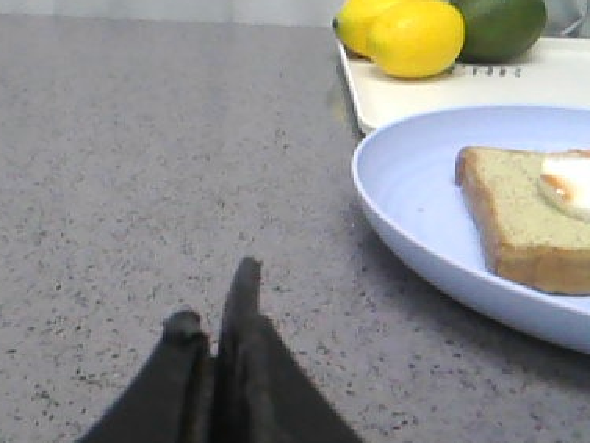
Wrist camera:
- the point at (21,138) range from camera: 0.442m.
- 3D distance between the point at (330,421) and the point at (21,138): 0.397m.
- depth reading for the point at (481,348): 0.279m.
- measured depth of the point at (268,10): 0.763m.
- range to the point at (71,171): 0.400m.
- greater camera distance (the point at (496,86), the point at (330,421)): The point at (496,86).
- depth reading for the point at (138,279): 0.304m.
